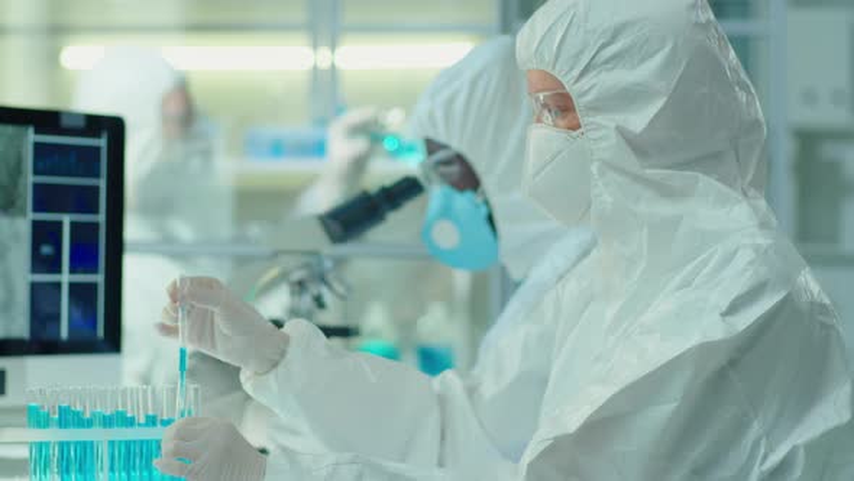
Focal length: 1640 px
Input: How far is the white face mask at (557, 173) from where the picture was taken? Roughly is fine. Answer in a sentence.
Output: Seen from the camera, the white face mask at (557, 173) lies at a depth of 7 feet.
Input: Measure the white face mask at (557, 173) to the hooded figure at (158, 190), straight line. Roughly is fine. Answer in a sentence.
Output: A string stretched from the white face mask at (557, 173) to the hooded figure at (158, 190) would measure 5 feet.
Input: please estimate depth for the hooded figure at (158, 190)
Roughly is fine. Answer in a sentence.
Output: The hooded figure at (158, 190) has a depth from the camera of 11 feet.
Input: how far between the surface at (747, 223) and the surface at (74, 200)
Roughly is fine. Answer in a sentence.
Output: Taking depth into account, the surface at (747, 223) and the surface at (74, 200) are 3 feet apart.
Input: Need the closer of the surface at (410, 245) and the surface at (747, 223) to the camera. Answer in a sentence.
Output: Measured from the camera, the closer of the surface at (410, 245) and the surface at (747, 223) is the surface at (747, 223).
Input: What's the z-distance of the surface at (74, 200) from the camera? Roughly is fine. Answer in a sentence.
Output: The distance from the camera to the surface at (74, 200) is 7 feet.
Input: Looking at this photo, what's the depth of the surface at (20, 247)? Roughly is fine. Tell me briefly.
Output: The camera depth at the surface at (20, 247) is 7 feet.
